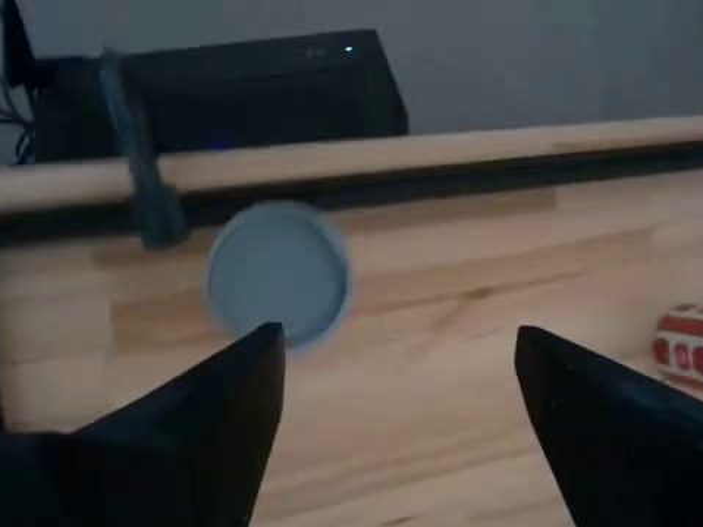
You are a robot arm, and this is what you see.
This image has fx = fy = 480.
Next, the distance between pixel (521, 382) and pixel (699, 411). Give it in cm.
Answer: About 4.1 centimeters.
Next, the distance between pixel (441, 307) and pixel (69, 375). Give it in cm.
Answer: About 21.1 centimeters.
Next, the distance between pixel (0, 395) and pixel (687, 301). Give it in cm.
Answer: About 43.7 centimeters.
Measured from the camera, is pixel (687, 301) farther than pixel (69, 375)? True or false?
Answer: True.
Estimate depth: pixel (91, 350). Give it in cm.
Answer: About 25.5 centimeters.
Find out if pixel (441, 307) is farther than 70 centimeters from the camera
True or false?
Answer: False.
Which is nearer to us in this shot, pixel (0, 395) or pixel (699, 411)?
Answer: Pixel (699, 411).
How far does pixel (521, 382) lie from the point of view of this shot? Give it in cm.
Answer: About 10.4 centimeters.
